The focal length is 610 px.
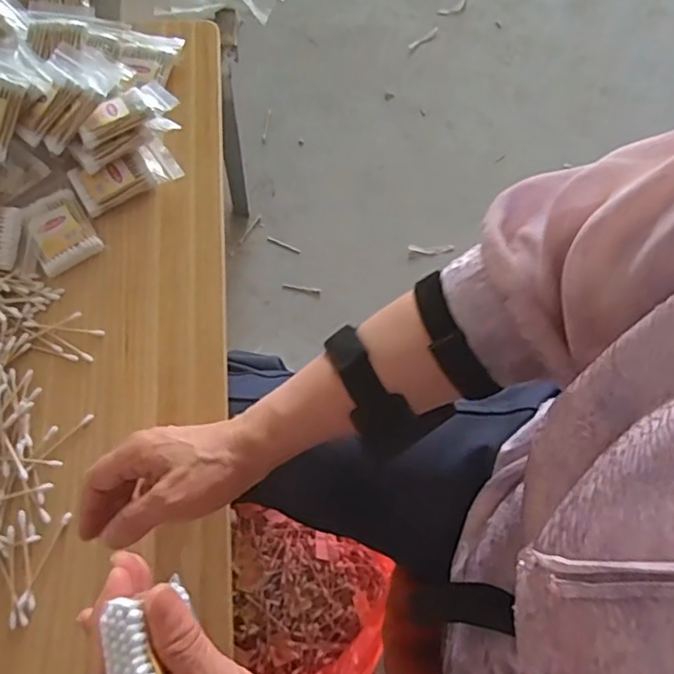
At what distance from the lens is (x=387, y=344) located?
36.9cm

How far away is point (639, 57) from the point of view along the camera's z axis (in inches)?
49.06

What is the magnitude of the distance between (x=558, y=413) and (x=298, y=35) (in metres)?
1.191

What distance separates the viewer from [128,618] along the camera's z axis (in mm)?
267

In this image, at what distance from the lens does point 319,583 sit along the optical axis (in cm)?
83.6

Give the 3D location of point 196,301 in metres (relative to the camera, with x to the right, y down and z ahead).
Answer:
(-0.130, -0.033, 0.558)

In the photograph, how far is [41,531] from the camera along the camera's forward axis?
1.591 feet

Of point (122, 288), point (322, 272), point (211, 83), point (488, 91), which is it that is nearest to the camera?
point (122, 288)

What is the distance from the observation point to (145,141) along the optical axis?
0.571 meters

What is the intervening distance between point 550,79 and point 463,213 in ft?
1.220

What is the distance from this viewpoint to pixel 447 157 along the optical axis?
1174mm

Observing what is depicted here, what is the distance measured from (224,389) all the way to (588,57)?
1.133m

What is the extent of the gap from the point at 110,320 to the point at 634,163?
1.425ft

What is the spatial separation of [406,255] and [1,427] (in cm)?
78.2

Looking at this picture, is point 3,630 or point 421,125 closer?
point 3,630

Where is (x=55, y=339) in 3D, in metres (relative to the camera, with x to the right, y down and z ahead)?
(-0.249, 0.002, 0.531)

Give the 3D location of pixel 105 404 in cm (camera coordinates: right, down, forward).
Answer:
(-19.9, 5.7, 52.1)

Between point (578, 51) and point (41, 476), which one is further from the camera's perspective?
point (578, 51)

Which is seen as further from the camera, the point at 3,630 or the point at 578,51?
the point at 578,51

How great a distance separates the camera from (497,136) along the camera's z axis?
118.7 centimetres

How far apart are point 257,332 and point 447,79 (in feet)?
2.163

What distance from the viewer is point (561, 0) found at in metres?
1.304

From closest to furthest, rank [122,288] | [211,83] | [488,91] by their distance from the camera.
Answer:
[122,288] < [211,83] < [488,91]
